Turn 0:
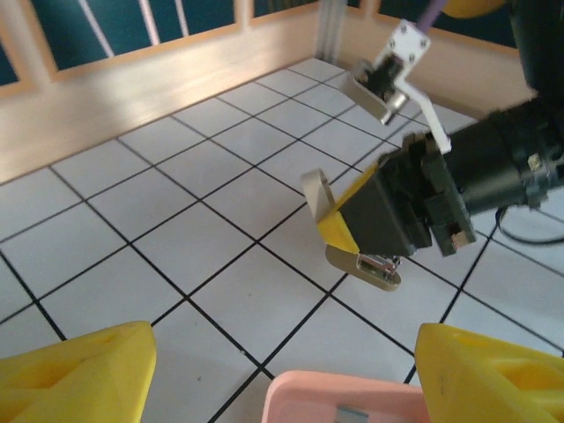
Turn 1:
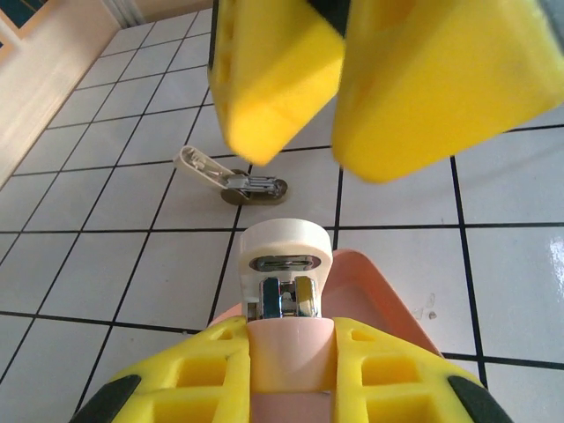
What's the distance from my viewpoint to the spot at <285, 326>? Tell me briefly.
It's about 3.0 inches away.
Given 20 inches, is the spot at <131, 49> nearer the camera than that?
No
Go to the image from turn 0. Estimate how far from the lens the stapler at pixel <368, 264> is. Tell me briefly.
The depth is 10.5 inches.
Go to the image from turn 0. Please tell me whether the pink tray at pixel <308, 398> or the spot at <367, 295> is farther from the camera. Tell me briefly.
That would be the spot at <367, 295>.
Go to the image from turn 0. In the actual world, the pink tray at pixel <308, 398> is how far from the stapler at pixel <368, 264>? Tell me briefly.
Roughly 4.6 inches in a straight line.
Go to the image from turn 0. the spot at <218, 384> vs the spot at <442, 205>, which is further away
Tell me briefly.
That would be the spot at <218, 384>.
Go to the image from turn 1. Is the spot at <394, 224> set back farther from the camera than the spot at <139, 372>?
Yes
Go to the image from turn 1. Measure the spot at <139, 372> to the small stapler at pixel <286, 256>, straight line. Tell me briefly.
Roughly 1.7 inches.
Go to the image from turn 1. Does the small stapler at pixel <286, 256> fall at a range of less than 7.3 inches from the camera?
Yes
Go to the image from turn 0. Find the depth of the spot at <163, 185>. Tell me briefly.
Somewhere near 18.0 inches.
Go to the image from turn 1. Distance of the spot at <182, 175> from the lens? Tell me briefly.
Its depth is about 16.0 inches.
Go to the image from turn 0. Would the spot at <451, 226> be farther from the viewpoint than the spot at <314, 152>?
No
